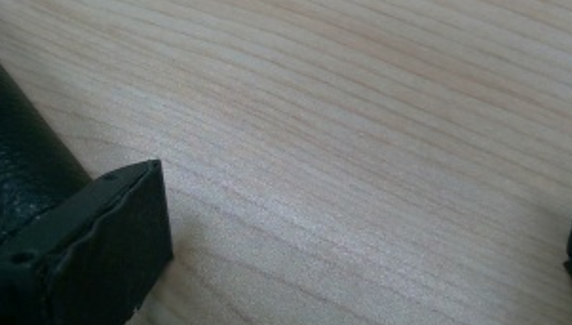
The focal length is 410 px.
Q1. Checking: how far is point (339, 37) from point (171, 196)?
(A) 6.5cm
(B) 4.0cm
A1. (A)

Q2. Could you estimate how far point (339, 37) is from the camera?
(A) 25.1cm
(B) 12.0cm
A2. (B)

Q3. the depth at point (396, 6)?
(A) 94.3cm
(B) 24.3cm
(C) 47.9cm
(D) 12.3cm
A3. (D)

Q4. Estimate the distance between the camera and point (225, 40).
(A) 12.4cm
(B) 3.2cm
(C) 6.3cm
A4. (A)

